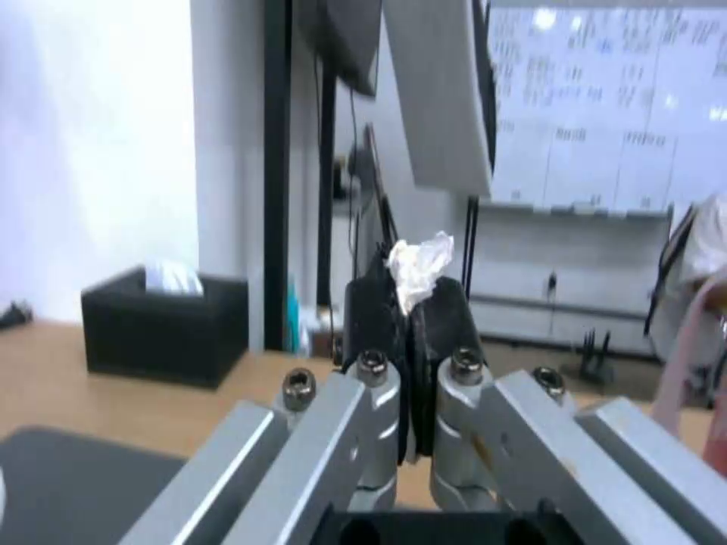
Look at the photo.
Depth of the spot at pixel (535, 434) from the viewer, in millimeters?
68 millimeters
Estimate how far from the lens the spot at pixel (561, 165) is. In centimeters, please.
235.7 centimeters
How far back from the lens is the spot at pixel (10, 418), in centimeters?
44.9 centimeters
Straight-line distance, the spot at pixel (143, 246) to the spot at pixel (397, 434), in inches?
26.4 inches
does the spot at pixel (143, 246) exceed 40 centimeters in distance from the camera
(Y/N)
Y
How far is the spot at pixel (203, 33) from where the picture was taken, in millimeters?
592 millimeters
